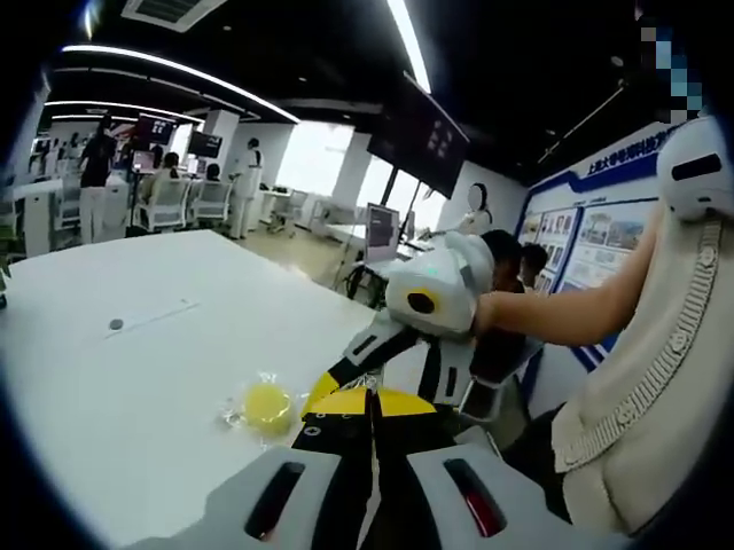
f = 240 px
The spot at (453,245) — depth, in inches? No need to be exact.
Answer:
About 8 inches.
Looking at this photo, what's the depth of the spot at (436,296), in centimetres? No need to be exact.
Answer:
Approximately 17 centimetres.
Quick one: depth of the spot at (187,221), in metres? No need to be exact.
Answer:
It's about 2.43 metres away.
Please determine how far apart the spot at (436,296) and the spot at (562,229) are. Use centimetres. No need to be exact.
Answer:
Close to 290 centimetres.
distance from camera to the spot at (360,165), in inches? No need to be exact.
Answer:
Looks like 187 inches.
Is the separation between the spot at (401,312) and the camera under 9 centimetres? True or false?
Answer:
False
